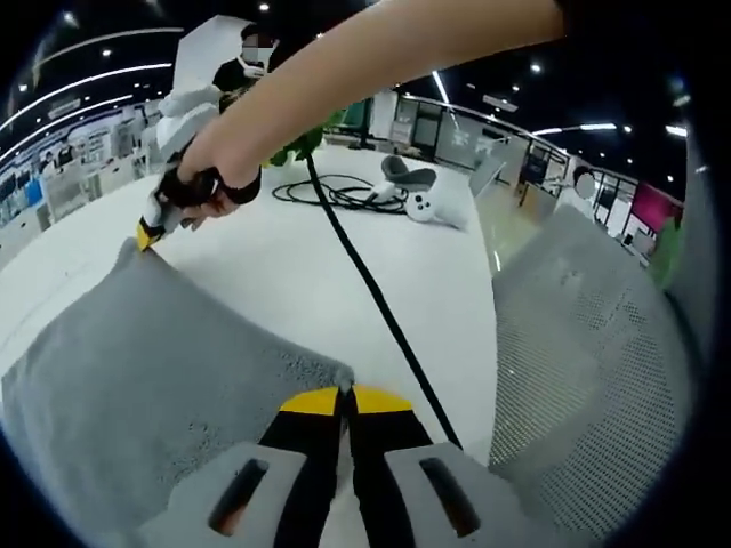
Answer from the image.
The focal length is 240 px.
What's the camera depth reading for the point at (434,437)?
about 142mm
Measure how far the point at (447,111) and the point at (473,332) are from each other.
about 6690mm
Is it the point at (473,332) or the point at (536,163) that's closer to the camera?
the point at (473,332)
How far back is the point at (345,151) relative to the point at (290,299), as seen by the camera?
about 1036mm
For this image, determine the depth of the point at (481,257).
about 390mm
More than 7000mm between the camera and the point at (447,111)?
no
